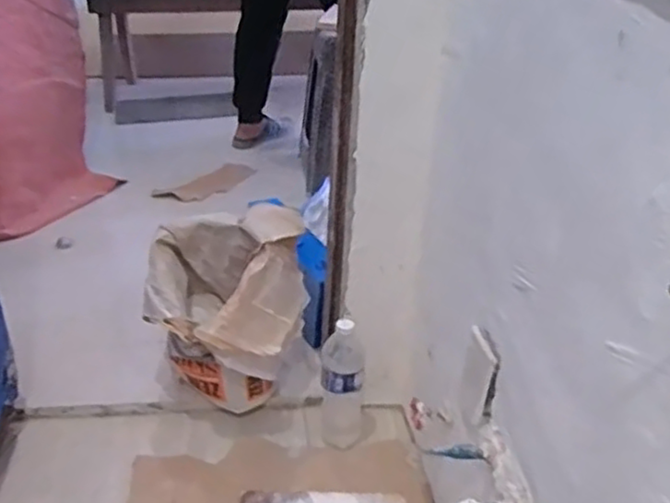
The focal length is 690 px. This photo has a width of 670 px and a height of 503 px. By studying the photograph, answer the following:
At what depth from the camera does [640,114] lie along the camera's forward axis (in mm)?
607

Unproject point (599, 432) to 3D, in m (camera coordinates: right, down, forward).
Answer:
(0.242, 0.172, 0.688)

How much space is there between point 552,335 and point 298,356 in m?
0.789

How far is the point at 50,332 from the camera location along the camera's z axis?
164.5cm

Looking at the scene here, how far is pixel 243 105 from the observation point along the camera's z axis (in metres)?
2.414

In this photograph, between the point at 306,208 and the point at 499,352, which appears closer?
the point at 499,352

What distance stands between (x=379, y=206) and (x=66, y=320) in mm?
953

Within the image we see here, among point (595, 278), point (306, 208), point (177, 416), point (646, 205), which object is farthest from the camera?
point (306, 208)

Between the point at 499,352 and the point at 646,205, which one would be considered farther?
the point at 499,352

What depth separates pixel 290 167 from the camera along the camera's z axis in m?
2.217

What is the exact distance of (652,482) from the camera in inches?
23.65

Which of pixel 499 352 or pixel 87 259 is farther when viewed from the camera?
pixel 87 259

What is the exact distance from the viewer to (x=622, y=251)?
0.633m

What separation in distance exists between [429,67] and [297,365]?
689 mm

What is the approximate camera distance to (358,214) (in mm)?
1207

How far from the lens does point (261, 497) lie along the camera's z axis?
1.186 m

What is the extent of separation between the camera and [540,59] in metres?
0.783

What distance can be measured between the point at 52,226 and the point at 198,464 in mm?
1053

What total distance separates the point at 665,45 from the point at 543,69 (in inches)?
8.29

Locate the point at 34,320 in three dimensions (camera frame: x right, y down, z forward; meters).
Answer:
(-0.757, 0.174, 1.646)

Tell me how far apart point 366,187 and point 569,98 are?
1.588ft

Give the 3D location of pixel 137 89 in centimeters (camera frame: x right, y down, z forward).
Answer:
(-79.7, -64.2, 273.4)

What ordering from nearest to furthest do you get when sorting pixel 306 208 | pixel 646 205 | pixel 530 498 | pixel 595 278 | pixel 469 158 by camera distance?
pixel 646 205, pixel 595 278, pixel 530 498, pixel 469 158, pixel 306 208
